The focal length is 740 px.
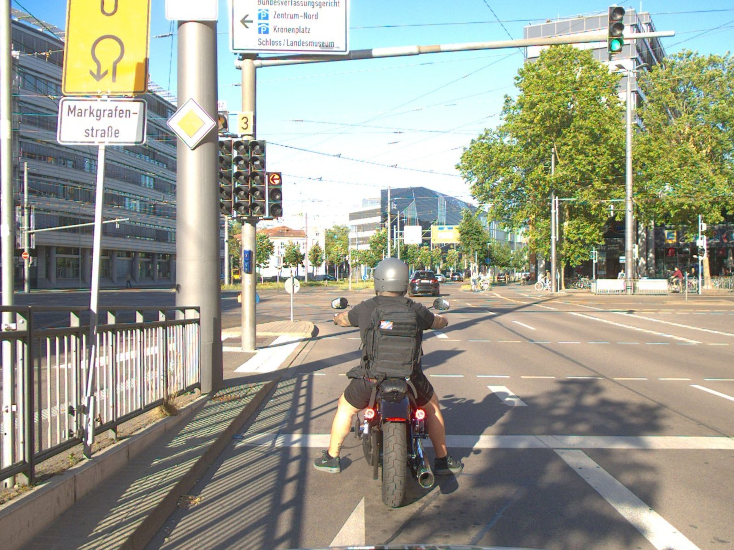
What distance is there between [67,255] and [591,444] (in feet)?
268

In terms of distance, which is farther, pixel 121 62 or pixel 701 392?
pixel 701 392

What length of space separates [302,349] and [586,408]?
6.94 m

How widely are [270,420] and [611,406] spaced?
4.00m

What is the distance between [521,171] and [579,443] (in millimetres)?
56848

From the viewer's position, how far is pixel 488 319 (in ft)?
77.7

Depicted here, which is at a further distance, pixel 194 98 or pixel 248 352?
pixel 248 352

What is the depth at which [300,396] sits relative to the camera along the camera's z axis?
916 cm

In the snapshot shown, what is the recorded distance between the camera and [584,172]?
6167 centimetres

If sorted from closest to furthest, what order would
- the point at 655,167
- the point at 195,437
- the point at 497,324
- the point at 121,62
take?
1. the point at 121,62
2. the point at 195,437
3. the point at 497,324
4. the point at 655,167

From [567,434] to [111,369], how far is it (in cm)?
687

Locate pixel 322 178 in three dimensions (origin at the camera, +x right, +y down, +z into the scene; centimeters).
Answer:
(-197, -409, 3279)

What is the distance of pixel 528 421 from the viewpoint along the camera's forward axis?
7.72 meters

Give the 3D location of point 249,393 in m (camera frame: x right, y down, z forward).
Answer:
(-1.35, 1.31, 8.60)

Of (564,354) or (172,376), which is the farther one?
(564,354)

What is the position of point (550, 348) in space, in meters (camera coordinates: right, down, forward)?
(3.85, 1.46, 15.45)

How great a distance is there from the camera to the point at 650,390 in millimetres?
9944

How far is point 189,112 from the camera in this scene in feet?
28.3

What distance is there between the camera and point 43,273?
254ft

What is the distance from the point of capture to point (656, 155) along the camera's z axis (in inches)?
2465

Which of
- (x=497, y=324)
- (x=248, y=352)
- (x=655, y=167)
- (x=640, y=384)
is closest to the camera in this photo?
(x=640, y=384)

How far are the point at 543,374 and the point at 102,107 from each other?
26.1 feet

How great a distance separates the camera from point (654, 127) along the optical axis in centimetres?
6403
